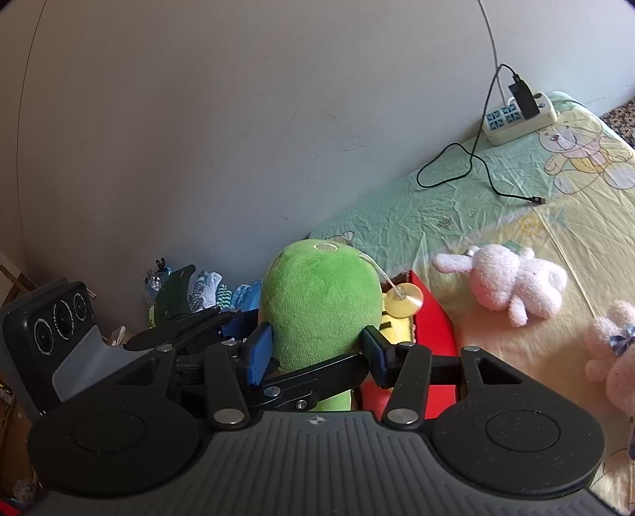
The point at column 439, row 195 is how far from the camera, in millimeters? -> 539 millimeters
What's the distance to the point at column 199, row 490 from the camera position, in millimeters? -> 35 millimeters
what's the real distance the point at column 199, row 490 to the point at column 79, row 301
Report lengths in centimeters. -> 16.6 centimeters
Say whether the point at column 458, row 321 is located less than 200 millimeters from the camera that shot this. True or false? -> false
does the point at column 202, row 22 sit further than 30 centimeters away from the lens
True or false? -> true
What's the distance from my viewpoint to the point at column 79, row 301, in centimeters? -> 13.8 centimeters
